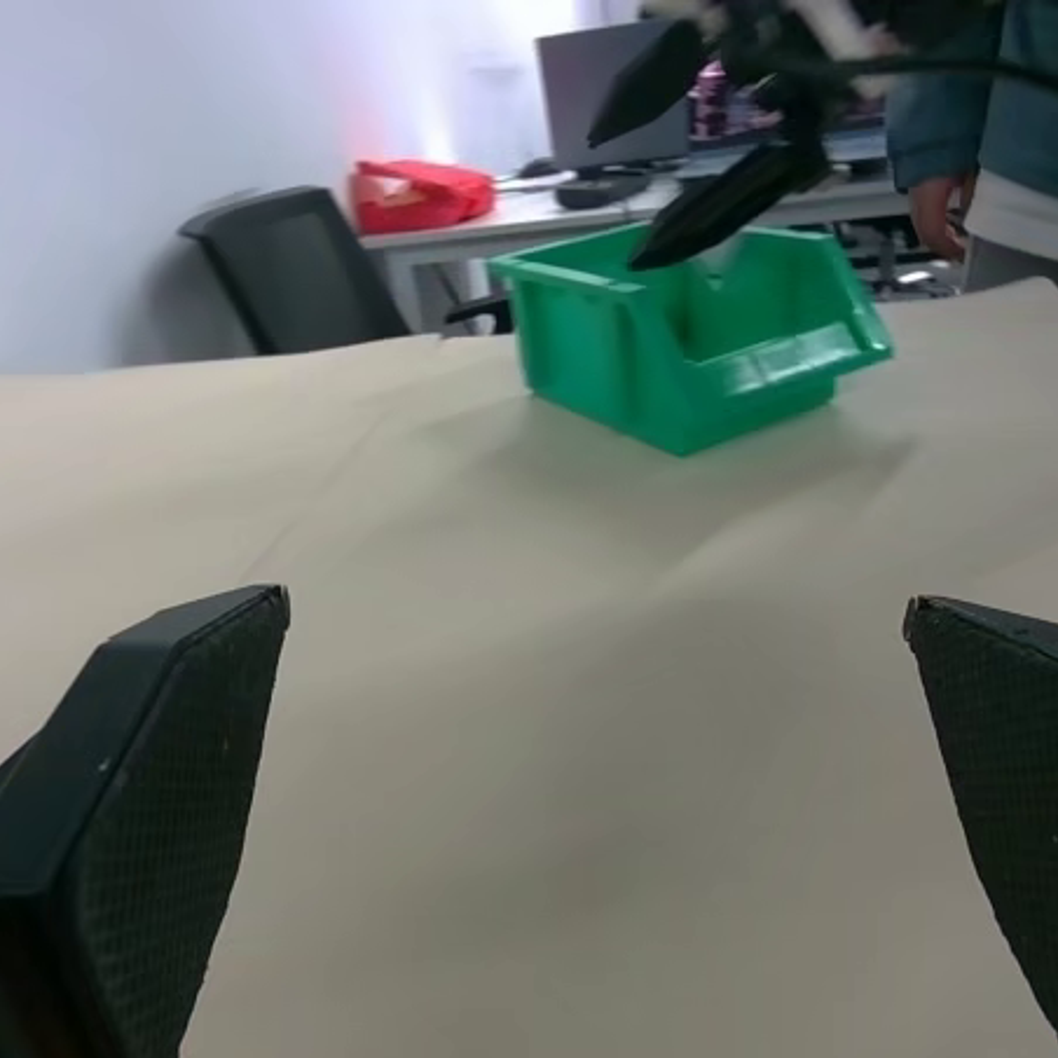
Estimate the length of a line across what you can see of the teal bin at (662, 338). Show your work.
Real span ≈ 19.5 cm
Endpoints: (524, 373), (862, 288)
Span in the image = √((862 - 524)² + (373 - 288)²) = 349 px
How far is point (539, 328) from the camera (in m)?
0.530
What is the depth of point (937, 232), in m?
0.919
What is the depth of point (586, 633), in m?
0.315
